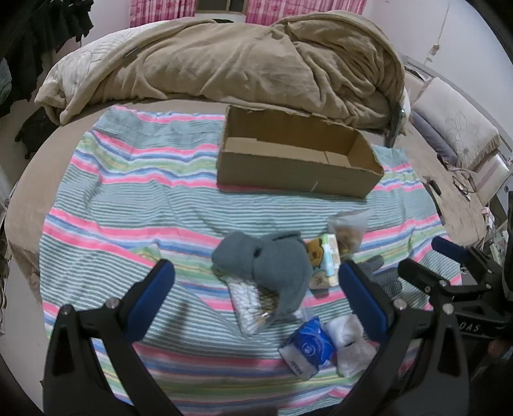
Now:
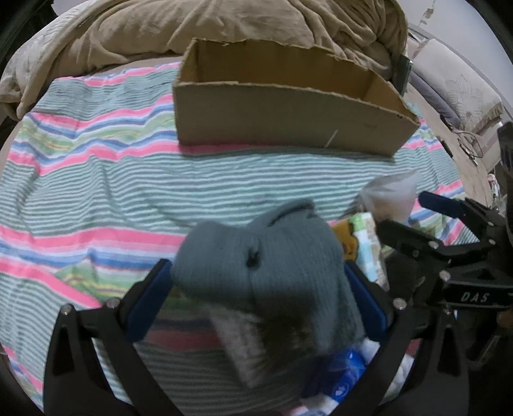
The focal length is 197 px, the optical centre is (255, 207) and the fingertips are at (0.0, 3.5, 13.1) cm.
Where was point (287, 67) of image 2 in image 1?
[291, 129]
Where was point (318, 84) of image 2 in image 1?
[313, 143]
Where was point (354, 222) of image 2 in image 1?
[322, 238]
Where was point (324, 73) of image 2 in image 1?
[318, 133]
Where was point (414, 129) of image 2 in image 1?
[378, 178]
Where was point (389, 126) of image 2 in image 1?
[356, 178]
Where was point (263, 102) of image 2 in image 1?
[270, 165]
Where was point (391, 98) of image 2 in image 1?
[366, 153]
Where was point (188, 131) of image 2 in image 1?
[224, 176]
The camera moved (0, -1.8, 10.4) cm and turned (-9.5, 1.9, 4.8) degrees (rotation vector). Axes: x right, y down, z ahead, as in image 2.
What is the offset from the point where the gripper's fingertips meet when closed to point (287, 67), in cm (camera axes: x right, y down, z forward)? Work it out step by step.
Match in image 1: (291, 129)
Lens distortion: too large to triangulate
Estimated depth ≈ 20.1 cm
Right of the camera ≈ 4.1 cm
Down from the camera ≈ -17.7 cm
Offset = (right, down, depth) − fingertips = (4.1, -17.7, 20.1) − (0.0, 3.5, 13.1) = (4.1, -21.2, 7.0) cm
Between the fingers? no
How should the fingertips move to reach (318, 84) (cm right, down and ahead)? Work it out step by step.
Match in image 1: (313, 143)
Lens distortion: too large to triangulate
Estimated depth ≈ 22.4 cm
Right of the camera ≈ 8.8 cm
Down from the camera ≈ -17.0 cm
Offset = (right, down, depth) − fingertips = (8.8, -17.0, 22.4) − (0.0, 3.5, 13.1) = (8.8, -20.5, 9.3) cm
Between the fingers? no
